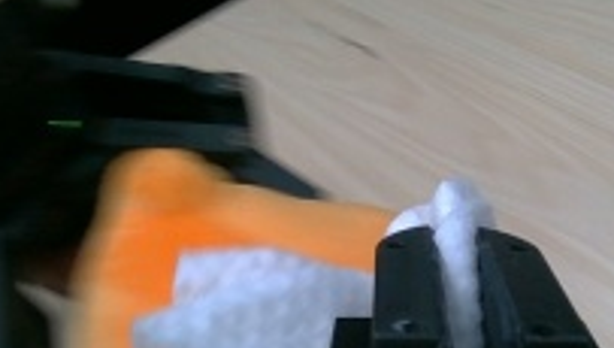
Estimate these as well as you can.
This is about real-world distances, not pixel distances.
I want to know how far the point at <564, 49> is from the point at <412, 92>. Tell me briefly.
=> Best guess: 88 mm.
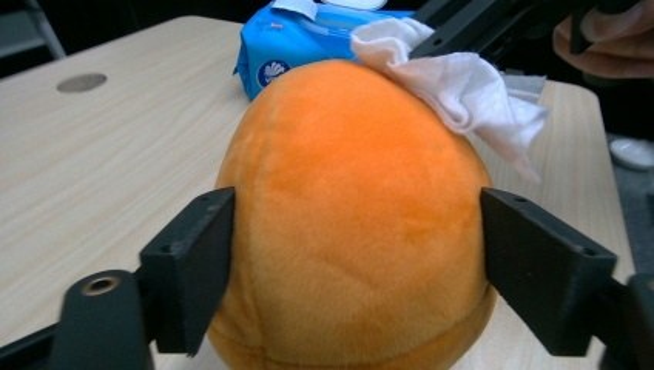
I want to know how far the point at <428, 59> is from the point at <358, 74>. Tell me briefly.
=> Best guess: 24 mm.
